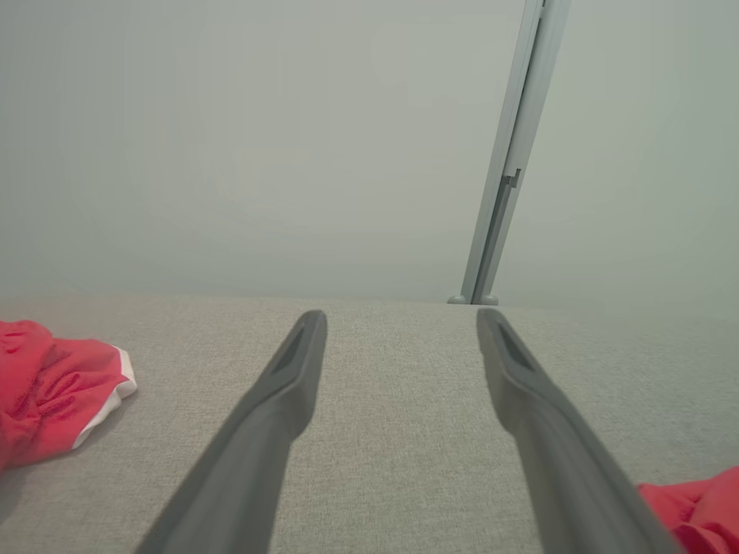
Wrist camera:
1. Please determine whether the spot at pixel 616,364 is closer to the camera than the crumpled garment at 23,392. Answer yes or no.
No.
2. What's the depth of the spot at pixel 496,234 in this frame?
72.0 cm.
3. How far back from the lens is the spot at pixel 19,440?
20.1 cm.
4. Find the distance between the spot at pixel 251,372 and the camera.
29.5 cm.
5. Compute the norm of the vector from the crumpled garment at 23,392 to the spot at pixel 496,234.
68.3 cm.
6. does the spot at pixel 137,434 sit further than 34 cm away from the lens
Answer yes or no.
No.
